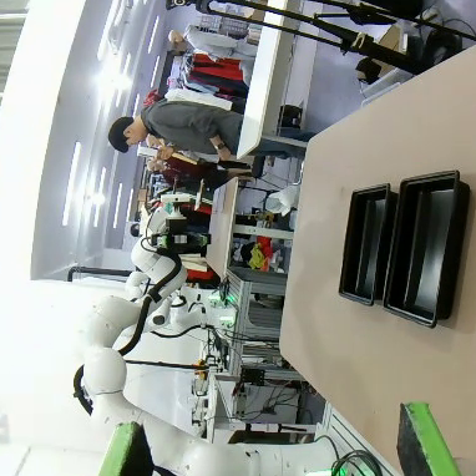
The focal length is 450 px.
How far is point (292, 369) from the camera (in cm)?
306.8
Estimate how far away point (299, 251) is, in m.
1.148
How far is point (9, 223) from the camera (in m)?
3.568
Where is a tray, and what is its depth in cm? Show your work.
Location: (433, 201)
Edges: (415, 321), (438, 173)
Apparent size = √((438 - 415)² + (321 - 173)²) = 150 px
Real size ≈ 19.0 cm
Distance from the camera = focal length × real size / apparent size = 450 × 19.0 / 150 = 57.0 cm
